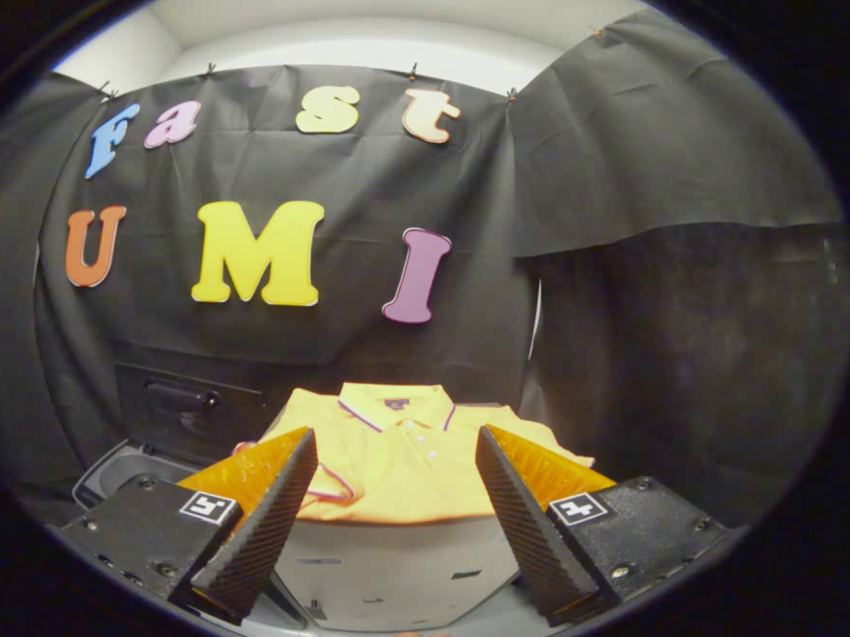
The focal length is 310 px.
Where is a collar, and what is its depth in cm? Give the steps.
Position in the image: (379, 404)
Opposite edges: (340, 406), (454, 409)
Apparent size = √((454 − 340)² + (409 − 406)²) = 114 px
Actual size ≈ 17.3 cm
Depth = focal length × actual size / apparent size = 310 × 17.3 / 114 = 47.0 cm
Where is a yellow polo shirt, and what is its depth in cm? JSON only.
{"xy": [396, 476], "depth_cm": 27.9}
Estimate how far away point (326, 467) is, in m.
0.264
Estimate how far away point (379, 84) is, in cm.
81.8
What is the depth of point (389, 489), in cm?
25.4
